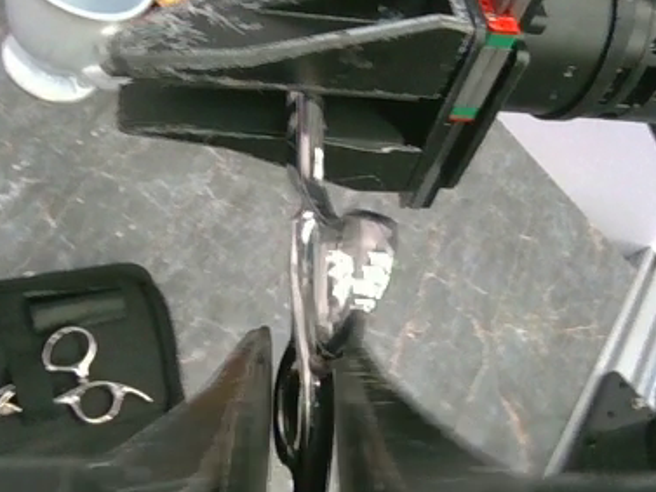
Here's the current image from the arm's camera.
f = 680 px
Prompt: Find the depth of pixel (14, 42). Reply in plain English.
Response: The camera sees pixel (14, 42) at a depth of 45.3 centimeters.

Prompt: How far from the camera would you say pixel (618, 378) is? Reply in plain English.
Response: From the viewpoint of this photo, pixel (618, 378) is 61.9 centimeters away.

Prompt: Estimate the distance that separates pixel (376, 72) and pixel (174, 331). Reply in plain English.
Response: The segment joining pixel (376, 72) and pixel (174, 331) has a length of 30.0 centimeters.

Prompt: Length of the straight line joining pixel (474, 477) and pixel (536, 291)? Reply in plain English.
Response: As the crow flies, pixel (474, 477) to pixel (536, 291) is 59.0 centimeters.

Prompt: Please give distance of pixel (61, 214) from pixel (618, 378). Reply in plain English.
Response: Measured point to point, pixel (61, 214) and pixel (618, 378) are 49.3 centimeters apart.

Prompt: In this picture, how far from the camera is pixel (174, 331)? Reply in plain English.
Response: From where the picture was taken, pixel (174, 331) is about 42.7 centimeters away.

Prompt: Checking: how far is pixel (536, 291) from my camera right now? Reply in plain English.
Response: Pixel (536, 291) lies at roughly 63.3 centimeters from the camera.

